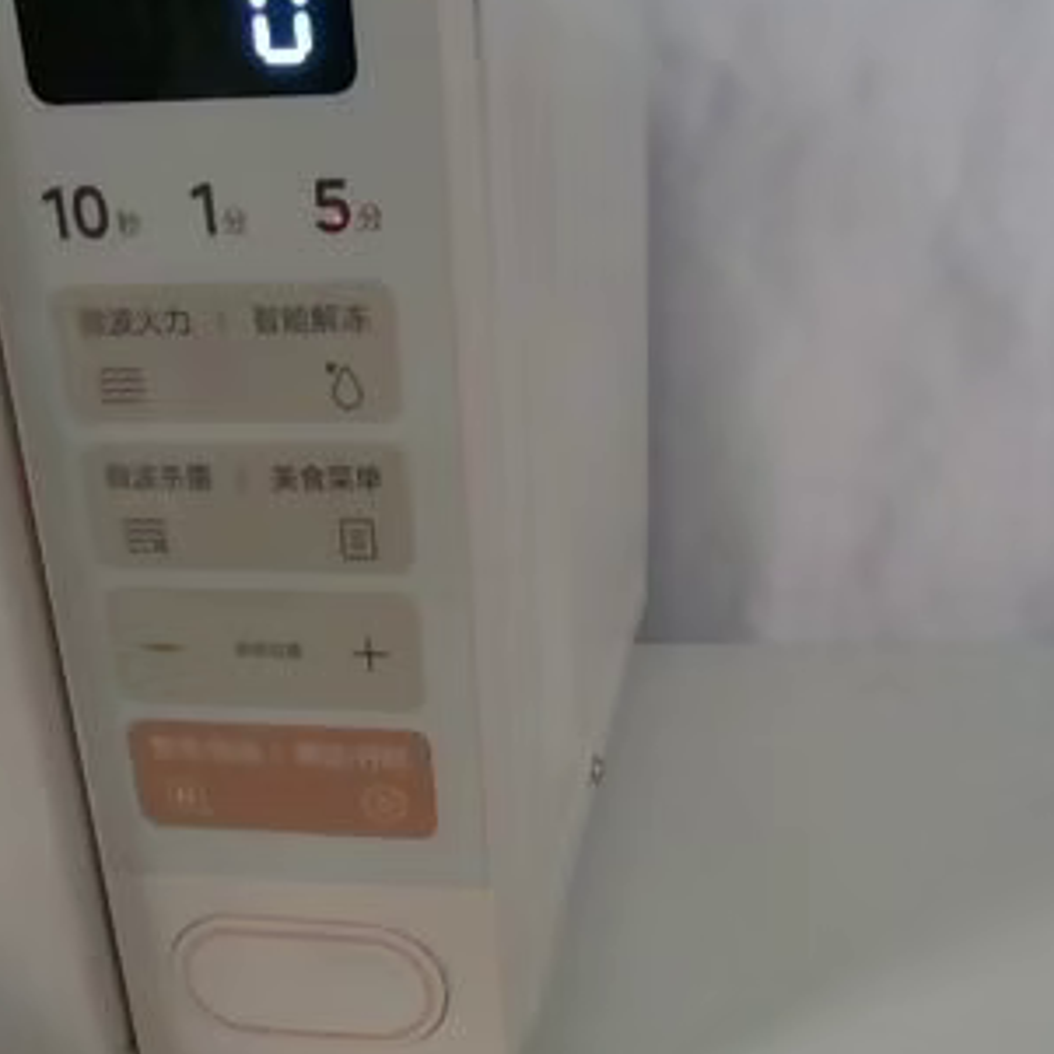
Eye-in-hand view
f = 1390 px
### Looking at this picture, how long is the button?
Maybe 5.6cm.

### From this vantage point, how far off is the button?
The depth is 27.7cm.

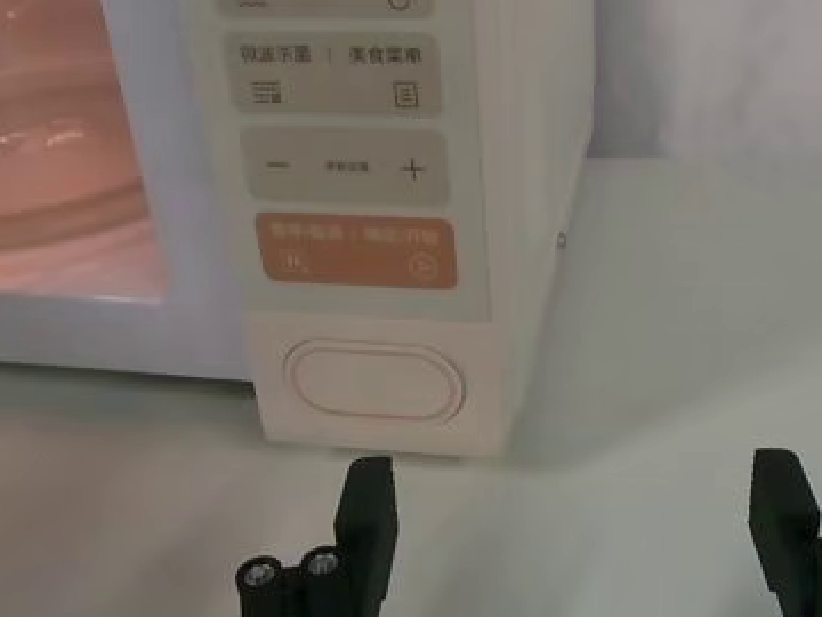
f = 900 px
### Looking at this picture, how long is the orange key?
Maybe 5.8cm.

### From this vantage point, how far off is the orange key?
The depth is 25.7cm.

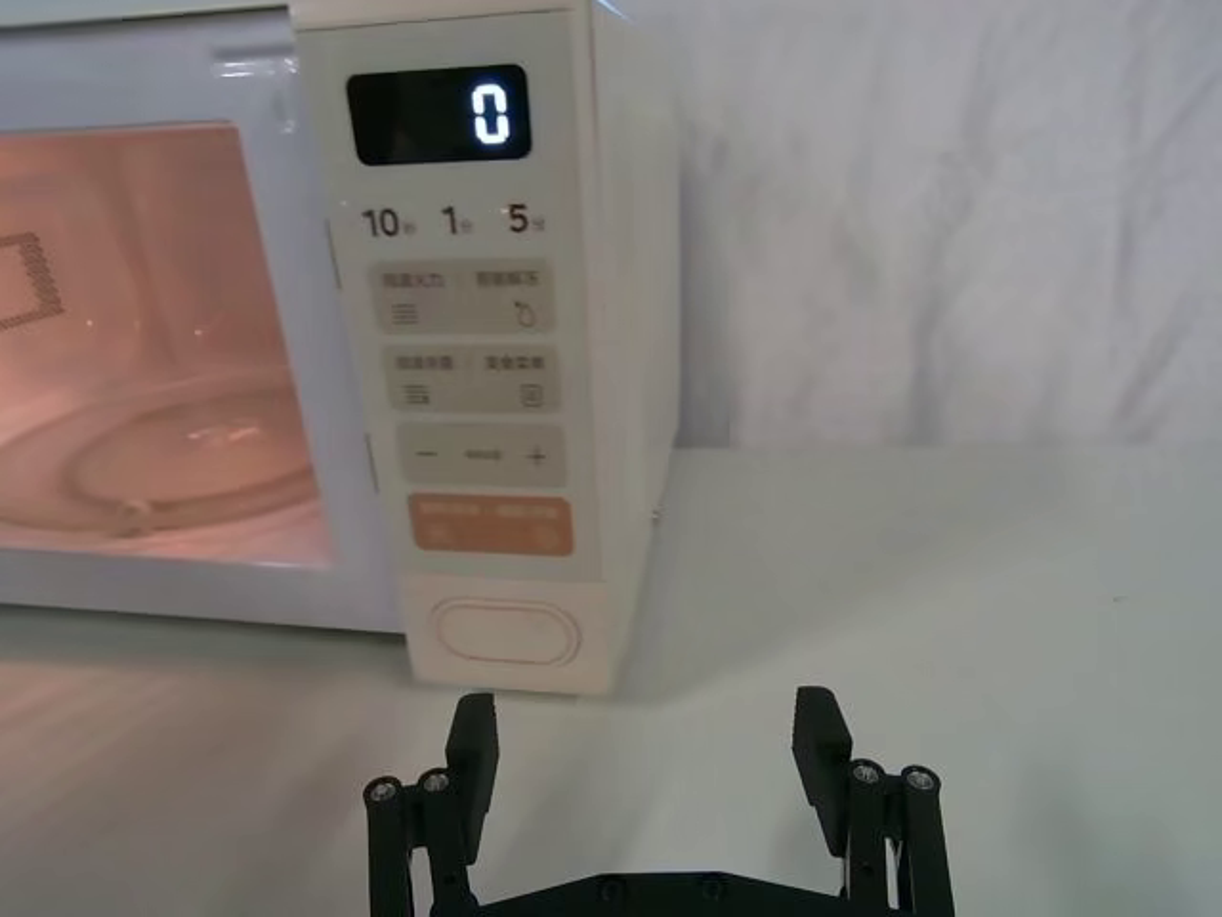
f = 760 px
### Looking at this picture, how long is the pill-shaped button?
Maybe 5.7cm.

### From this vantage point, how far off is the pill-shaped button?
The depth is 28.0cm.

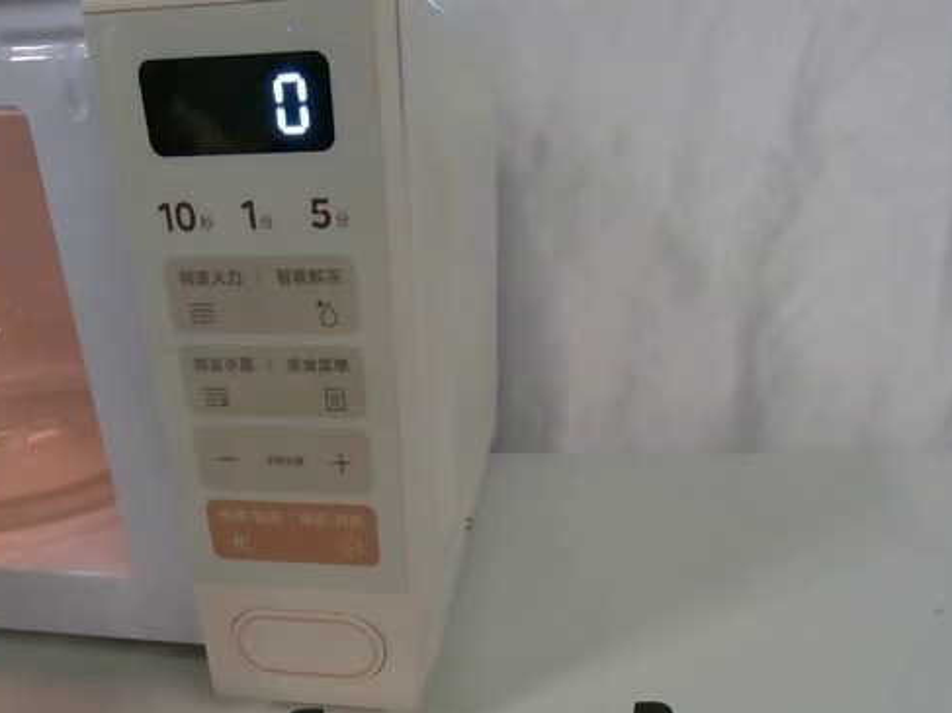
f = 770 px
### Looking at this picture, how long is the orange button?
Maybe 5.8cm.

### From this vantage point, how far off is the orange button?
The depth is 25.7cm.

